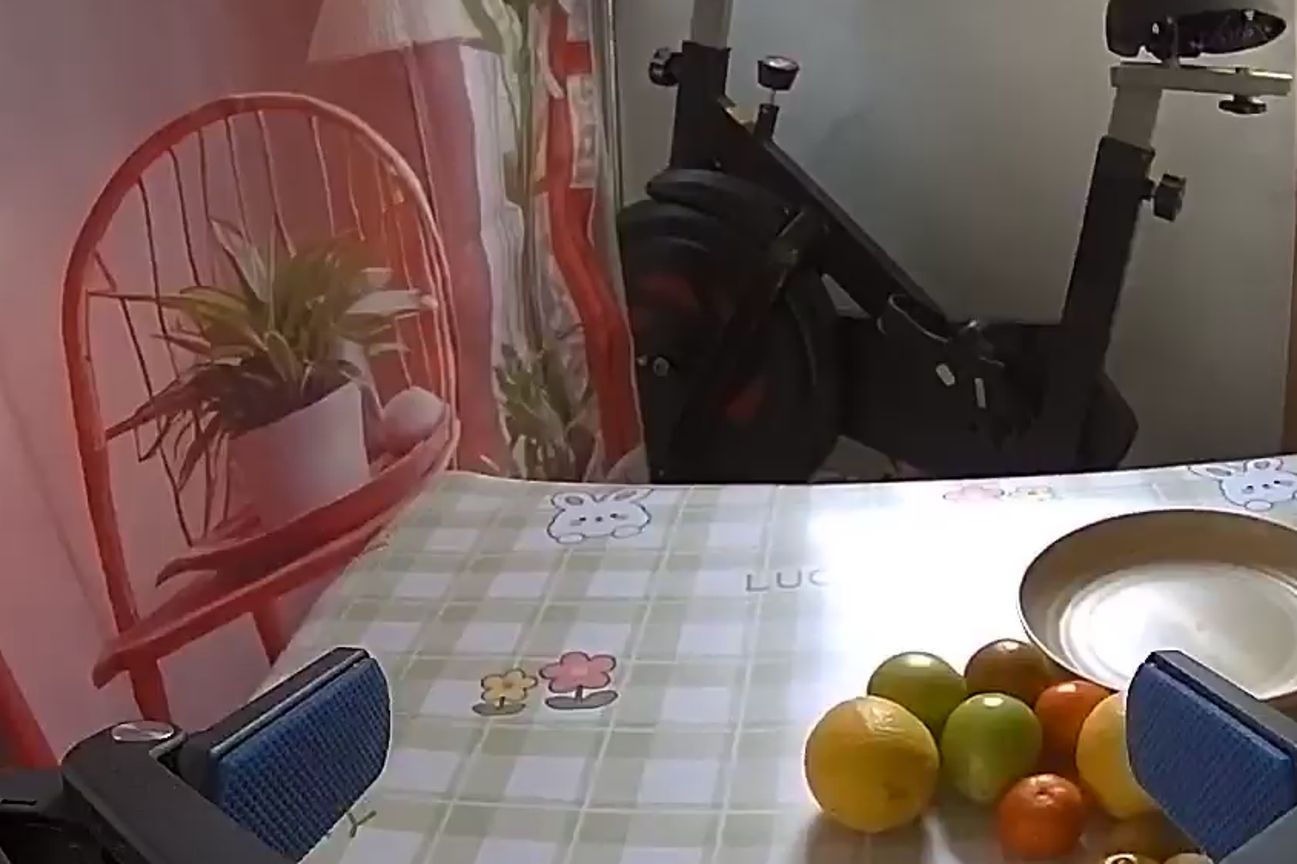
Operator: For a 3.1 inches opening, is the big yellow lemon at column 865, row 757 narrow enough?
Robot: yep
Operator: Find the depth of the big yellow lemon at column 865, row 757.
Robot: 17.5 inches
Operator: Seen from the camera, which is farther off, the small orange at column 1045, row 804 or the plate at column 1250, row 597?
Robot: the plate
